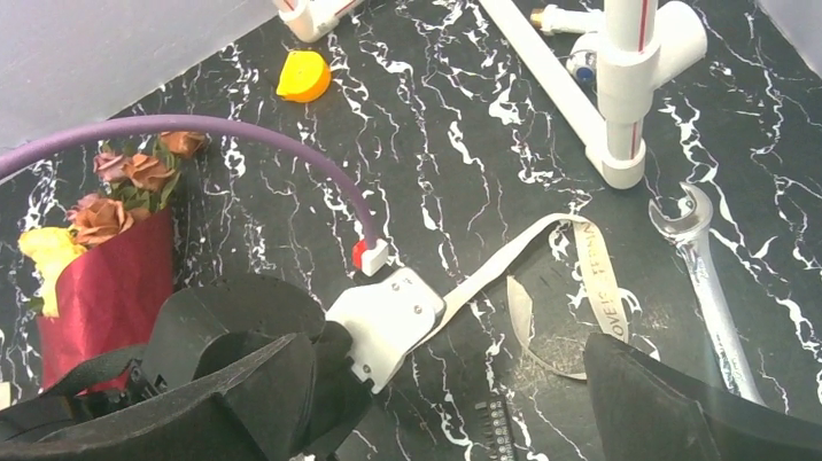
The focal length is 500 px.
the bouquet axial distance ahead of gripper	229 mm
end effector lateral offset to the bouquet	312 mm left
